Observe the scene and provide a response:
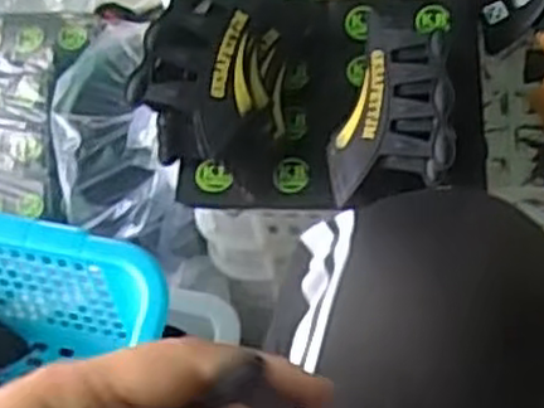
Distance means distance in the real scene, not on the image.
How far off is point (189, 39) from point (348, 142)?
114mm

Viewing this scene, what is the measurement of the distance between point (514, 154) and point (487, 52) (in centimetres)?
7.9

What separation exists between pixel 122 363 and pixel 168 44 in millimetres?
318

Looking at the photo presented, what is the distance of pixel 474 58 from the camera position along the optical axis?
0.593m

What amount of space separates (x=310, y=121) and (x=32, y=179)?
11.67 inches

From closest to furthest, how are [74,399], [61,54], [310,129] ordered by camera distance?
[74,399], [310,129], [61,54]

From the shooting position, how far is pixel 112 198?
2.397 feet

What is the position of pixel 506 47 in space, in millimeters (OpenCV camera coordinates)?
(164, -110, 609)

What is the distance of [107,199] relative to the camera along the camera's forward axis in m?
0.731

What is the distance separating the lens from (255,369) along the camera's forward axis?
0.844ft

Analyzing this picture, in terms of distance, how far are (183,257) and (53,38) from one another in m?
0.211

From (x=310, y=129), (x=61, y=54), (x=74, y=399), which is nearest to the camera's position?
(x=74, y=399)

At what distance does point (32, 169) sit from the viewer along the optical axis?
76.6 centimetres

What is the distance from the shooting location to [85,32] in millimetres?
773

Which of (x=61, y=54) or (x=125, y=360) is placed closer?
(x=125, y=360)

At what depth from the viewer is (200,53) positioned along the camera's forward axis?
0.548 meters

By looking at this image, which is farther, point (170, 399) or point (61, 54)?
point (61, 54)

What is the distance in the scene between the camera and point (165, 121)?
0.549 metres

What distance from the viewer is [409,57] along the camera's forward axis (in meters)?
0.548

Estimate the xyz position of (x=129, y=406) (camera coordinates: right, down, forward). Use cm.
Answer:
(-4.0, 5.8, 26.3)

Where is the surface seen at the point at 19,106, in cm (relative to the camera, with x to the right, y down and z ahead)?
(-20.5, -8.0, 77.1)

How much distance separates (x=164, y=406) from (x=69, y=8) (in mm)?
644
